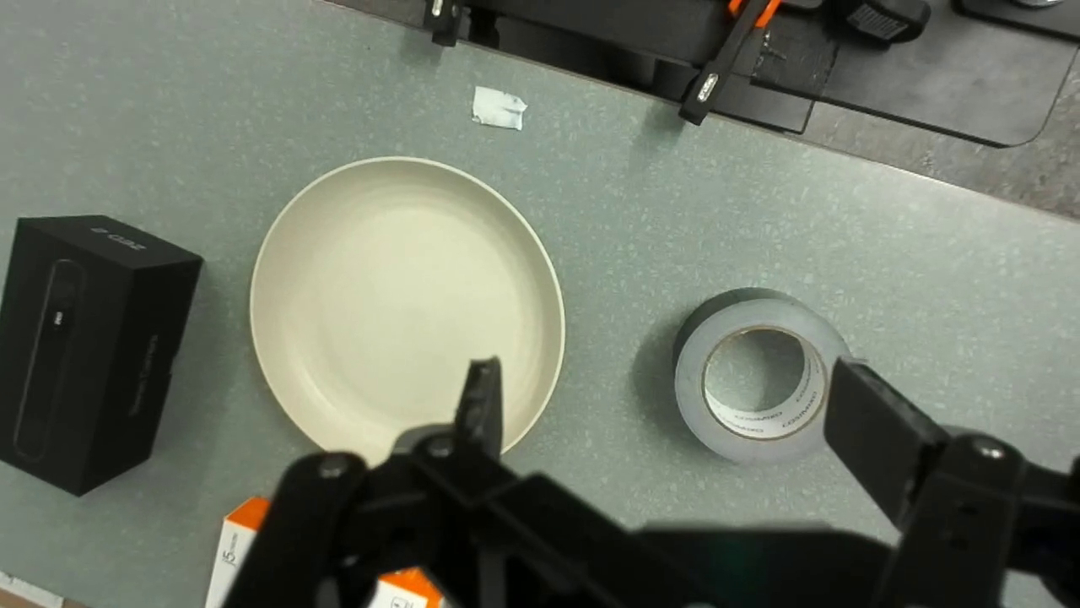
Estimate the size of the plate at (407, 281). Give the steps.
True span ≈ 21.8 cm
Edge pixels: (389, 157), (420, 425)
Apparent span = √((420 - 389)² + (425 - 157)²) = 270 px
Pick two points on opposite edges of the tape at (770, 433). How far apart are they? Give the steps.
True span ≈ 11.9 cm
Edge pixels: (730, 459), (777, 292)
Apparent span = √((777 - 730)² + (459 - 292)²) = 173 px
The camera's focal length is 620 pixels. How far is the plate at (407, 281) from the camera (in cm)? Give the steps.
Depth = focal length × true span / apparent span = 620 × 21.8 / 270 = 50.1 cm
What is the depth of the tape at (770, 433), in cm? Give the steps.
Depth = focal length × true span / apparent span = 620 × 11.9 / 173 = 42.6 cm
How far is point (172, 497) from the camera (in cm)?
58.4
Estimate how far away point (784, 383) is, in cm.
46.5
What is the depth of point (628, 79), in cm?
46.5
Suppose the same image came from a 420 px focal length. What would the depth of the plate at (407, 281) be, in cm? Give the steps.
Depth = focal length × true span / apparent span = 420 × 21.8 / 270 = 33.9 cm
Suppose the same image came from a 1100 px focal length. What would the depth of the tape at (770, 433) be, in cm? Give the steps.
Depth = focal length × true span / apparent span = 1100 × 11.9 / 173 = 75.7 cm
